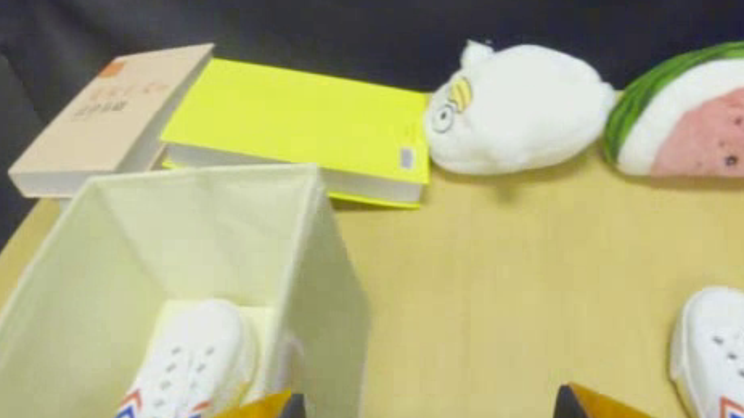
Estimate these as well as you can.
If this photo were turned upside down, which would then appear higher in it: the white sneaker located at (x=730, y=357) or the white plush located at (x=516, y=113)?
The white sneaker

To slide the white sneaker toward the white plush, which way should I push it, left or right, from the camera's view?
Left

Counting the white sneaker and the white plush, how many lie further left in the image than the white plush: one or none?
None

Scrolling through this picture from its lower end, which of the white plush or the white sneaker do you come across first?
The white sneaker

